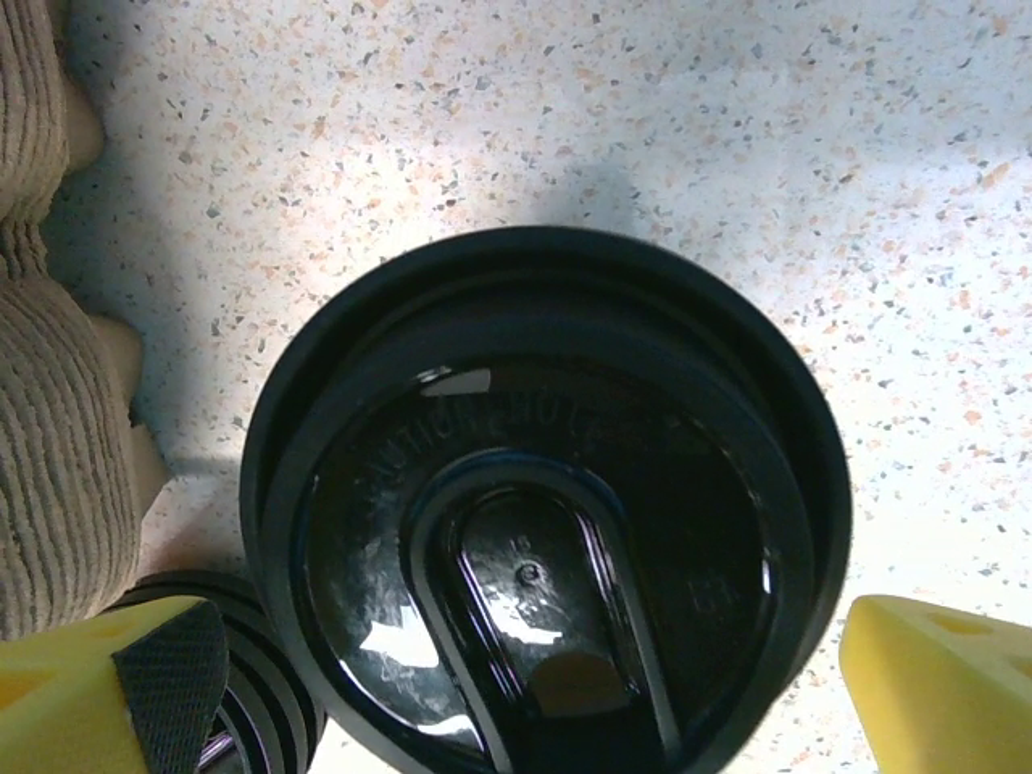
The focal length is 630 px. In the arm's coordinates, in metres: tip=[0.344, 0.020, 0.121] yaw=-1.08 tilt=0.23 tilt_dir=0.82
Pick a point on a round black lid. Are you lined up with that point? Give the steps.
Round black lid: at (540, 516)
Spot straight below the gripper: (527, 627)
Gap right in the image ≈ 0.002 m
Gap up in the image ≈ 0.021 m
Image right, in the arm's axes = (cos(yaw), sin(yaw)) = (cos(-1.08), sin(-1.08)) = (0.471, -0.882)
Image up, in the arm's axes = (-sin(yaw), cos(yaw)) = (0.882, 0.471)
Move = gap right × image right + gap up × image up = 0.002 × (0.471, -0.882) + 0.021 × (0.882, 0.471) = (0.019, 0.008) m
Goal = tip + move = (0.344, 0.020) + (0.019, 0.008) = (0.363, 0.028) m
Distance to move = √(0.019² + 0.008²) = 0.021 m
Lined up (within 0.02 m)? 0.021 ≥ 0.02, so no
